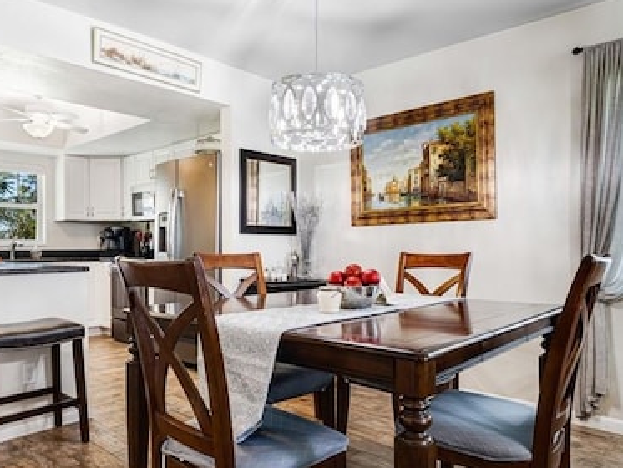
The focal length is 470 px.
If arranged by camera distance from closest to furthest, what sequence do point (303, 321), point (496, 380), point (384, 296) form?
point (303, 321) < point (384, 296) < point (496, 380)

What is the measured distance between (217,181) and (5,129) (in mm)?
2996

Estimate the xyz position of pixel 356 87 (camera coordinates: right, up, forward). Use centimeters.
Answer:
(23, 77, 257)

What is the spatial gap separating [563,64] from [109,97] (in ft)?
10.2

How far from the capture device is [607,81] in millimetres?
2935

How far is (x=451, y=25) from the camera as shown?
334 centimetres

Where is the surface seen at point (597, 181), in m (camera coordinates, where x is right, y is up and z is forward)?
(1.66, 0.30, 2.93)

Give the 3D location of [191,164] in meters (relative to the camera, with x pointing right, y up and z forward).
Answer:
(-1.11, 0.63, 4.24)

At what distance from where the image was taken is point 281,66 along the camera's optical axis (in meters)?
3.91

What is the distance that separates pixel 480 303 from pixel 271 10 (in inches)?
84.4

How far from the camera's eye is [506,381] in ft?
11.0

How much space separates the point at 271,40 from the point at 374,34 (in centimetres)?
73

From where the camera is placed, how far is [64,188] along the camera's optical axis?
5.72m

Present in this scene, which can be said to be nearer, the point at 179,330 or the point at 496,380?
the point at 179,330

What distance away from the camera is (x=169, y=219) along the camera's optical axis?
14.6ft

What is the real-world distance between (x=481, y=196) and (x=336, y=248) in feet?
4.34

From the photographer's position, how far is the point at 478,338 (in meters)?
1.42

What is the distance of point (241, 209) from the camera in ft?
13.0

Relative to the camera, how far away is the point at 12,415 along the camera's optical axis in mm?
2366

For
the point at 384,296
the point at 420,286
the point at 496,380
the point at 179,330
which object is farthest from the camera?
the point at 496,380

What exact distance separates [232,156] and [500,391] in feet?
8.77

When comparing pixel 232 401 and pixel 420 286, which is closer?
pixel 232 401
